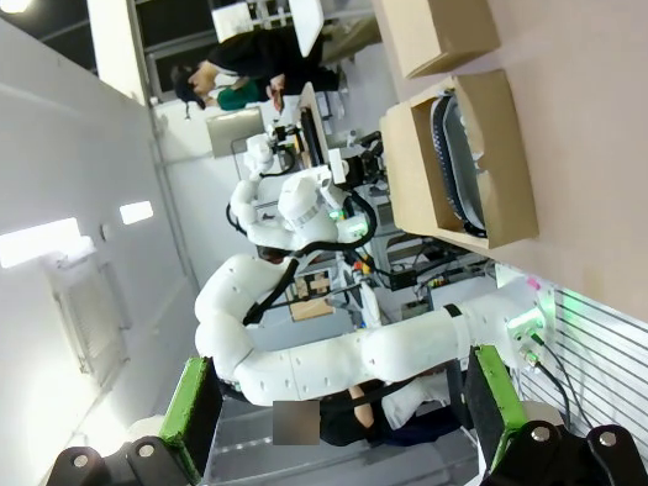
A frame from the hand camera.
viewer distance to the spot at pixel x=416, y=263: 272.8 centimetres
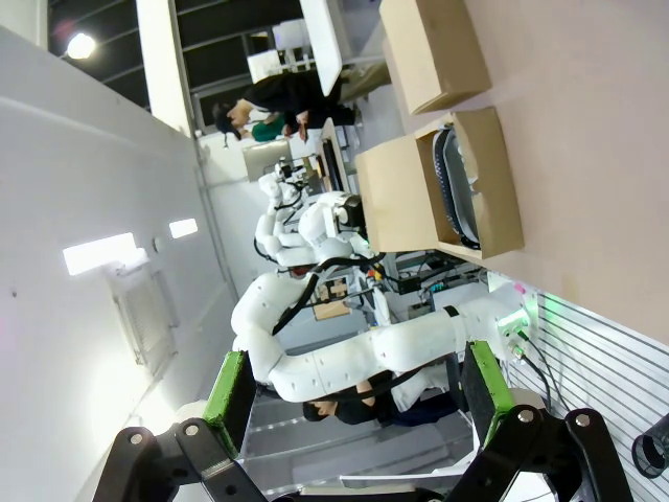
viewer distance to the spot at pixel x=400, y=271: 279.4 centimetres
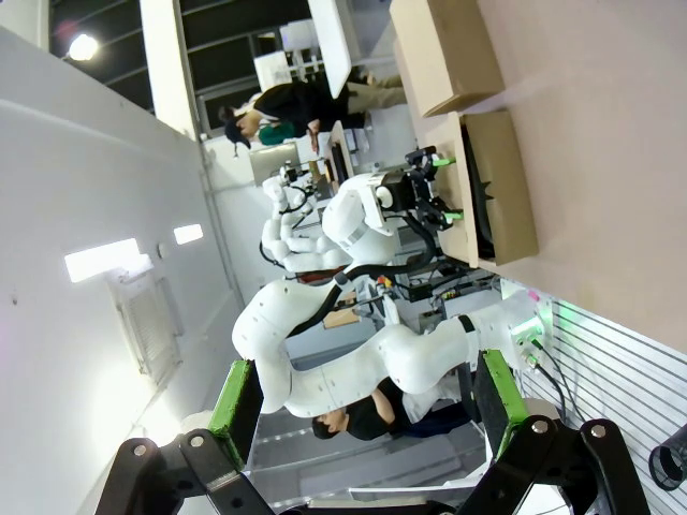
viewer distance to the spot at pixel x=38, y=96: 173.8 centimetres
